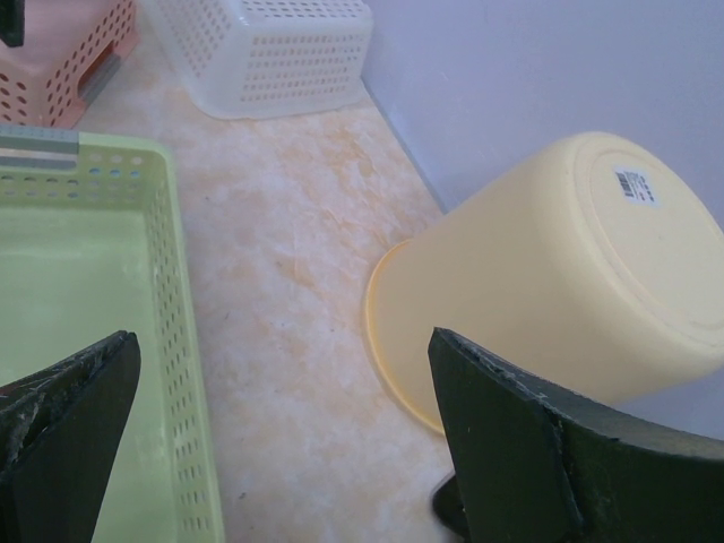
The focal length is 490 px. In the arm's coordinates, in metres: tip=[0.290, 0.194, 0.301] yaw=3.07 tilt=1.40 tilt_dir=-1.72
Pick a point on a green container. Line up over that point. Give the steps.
Green container: pixel (1, 232)
Spot straight below the gripper: (133, 465)
Offset right in the image ~ -0.135 m
Offset up in the image ~ 0.174 m
Image right, in the arm's axes = (cos(yaw), sin(yaw)) = (cos(3.07), sin(3.07)) = (-0.997, 0.072)
Image up, in the arm's axes = (-sin(yaw), cos(yaw)) = (-0.072, -0.997)
Move = offset right * image right + offset up * image up = -0.135 * (-0.997, 0.072) + 0.174 * (-0.072, -0.997) = (0.122, -0.183) m
Goal = tip + move = (0.290, 0.194) + (0.122, -0.183) = (0.412, 0.011) m
Distance to move = sqrt(0.122**2 + (-0.183)**2) = 0.220 m
Lined up before moving (within 0.02 m)? 0.220 >= 0.02, so no
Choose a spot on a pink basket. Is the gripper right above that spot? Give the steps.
Pink basket: pixel (31, 84)
Spot straight below the gripper: (133, 465)
Offset right in the image ~ -0.137 m
Offset up in the image ~ 0.273 m
Image right, in the arm's axes = (cos(yaw), sin(yaw)) = (cos(3.07), sin(3.07)) = (-0.997, 0.072)
Image up, in the arm's axes = (-sin(yaw), cos(yaw)) = (-0.072, -0.997)
Move = offset right * image right + offset up * image up = -0.137 * (-0.997, 0.072) + 0.273 * (-0.072, -0.997) = (0.117, -0.282) m
Goal = tip + move = (0.290, 0.194) + (0.117, -0.282) = (0.407, -0.088) m
Distance to move = sqrt(0.117**2 + (-0.282)**2) = 0.305 m
Lined up (within 0.02 m)? 0.305 >= 0.02, so no
